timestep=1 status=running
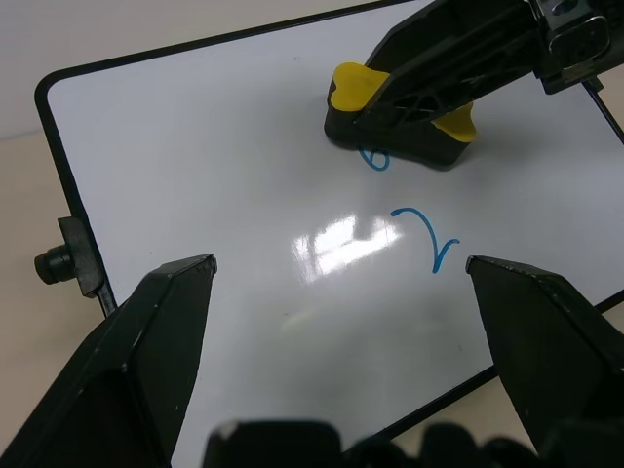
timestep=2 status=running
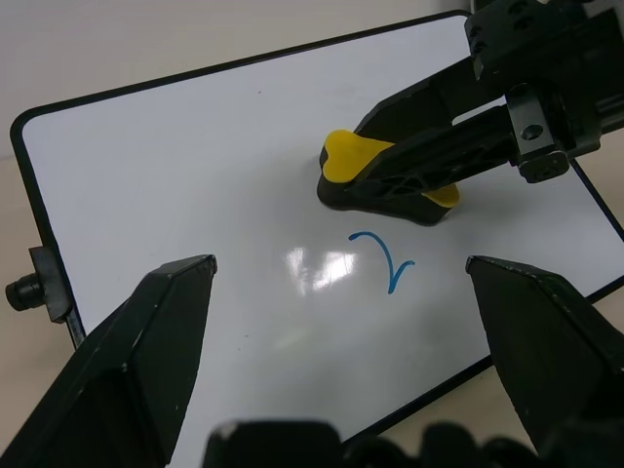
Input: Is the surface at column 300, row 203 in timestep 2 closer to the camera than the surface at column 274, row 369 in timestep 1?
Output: No.
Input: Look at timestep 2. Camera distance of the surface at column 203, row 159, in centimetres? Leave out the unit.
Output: 18.8
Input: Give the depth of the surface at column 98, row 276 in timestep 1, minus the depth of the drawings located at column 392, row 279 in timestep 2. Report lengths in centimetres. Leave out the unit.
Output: -3.5
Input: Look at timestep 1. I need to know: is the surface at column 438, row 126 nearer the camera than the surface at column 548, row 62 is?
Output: No.
